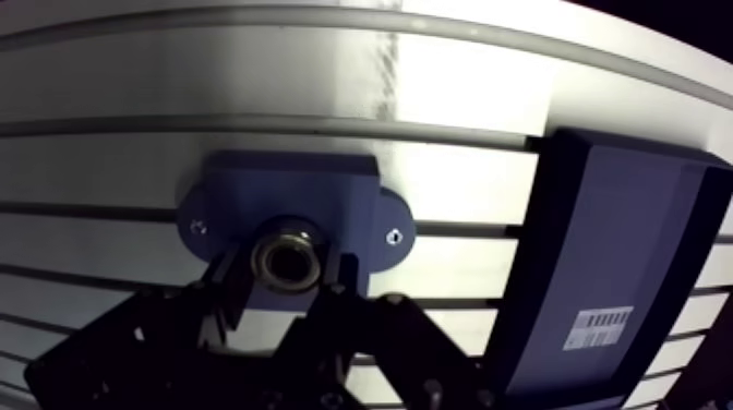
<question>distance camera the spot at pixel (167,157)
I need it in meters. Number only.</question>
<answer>0.188</answer>
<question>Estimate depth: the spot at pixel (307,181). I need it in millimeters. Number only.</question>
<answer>172</answer>
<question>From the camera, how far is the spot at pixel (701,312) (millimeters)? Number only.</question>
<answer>268</answer>
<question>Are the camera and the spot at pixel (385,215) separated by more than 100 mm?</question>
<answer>yep</answer>
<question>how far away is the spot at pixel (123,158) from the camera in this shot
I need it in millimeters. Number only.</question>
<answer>186</answer>
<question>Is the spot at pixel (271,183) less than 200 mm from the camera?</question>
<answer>yep</answer>
